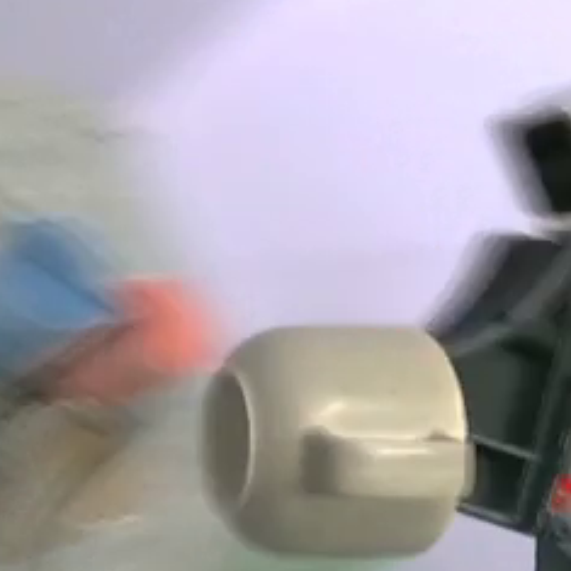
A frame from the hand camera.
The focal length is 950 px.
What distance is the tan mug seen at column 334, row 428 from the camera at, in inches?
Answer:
8.8 in
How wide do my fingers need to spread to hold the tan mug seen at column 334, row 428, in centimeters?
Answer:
6.8 cm
